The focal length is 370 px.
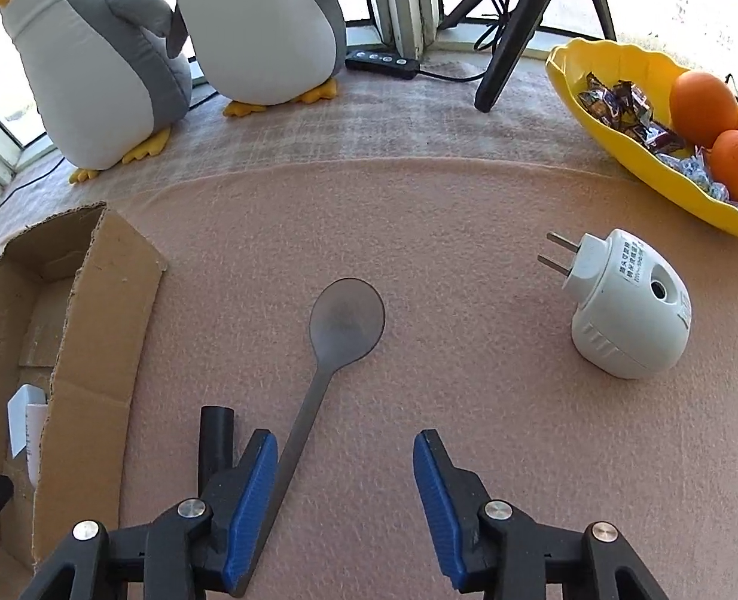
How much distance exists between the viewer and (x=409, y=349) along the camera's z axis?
170 millimetres

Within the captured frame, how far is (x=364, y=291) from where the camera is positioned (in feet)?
0.61

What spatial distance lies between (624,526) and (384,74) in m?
0.36

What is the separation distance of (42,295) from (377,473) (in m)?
0.31

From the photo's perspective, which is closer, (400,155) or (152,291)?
(152,291)

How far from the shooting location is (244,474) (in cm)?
8.1

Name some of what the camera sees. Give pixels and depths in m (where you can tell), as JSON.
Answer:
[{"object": "tripod leg", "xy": [509, 35]}, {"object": "yellow bowl", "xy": [611, 65]}, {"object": "metal spoon", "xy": [345, 316], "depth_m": 0.176}, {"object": "short black tube", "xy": [216, 436], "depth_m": 0.149}]

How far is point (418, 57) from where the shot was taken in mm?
293

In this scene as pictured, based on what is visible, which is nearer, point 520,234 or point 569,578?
point 569,578

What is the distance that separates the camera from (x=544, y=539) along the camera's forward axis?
6.3cm

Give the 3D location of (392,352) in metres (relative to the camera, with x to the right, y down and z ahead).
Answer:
(0.011, 0.024, 0.171)

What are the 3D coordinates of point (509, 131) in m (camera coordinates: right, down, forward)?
(0.102, -0.124, 0.234)

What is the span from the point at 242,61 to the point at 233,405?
25.5 centimetres

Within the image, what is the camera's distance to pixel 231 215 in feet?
0.75

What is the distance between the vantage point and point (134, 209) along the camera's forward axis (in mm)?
255

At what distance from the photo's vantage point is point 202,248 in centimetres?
21.9

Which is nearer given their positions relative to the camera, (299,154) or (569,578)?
(569,578)

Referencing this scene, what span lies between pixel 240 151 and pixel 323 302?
166 mm
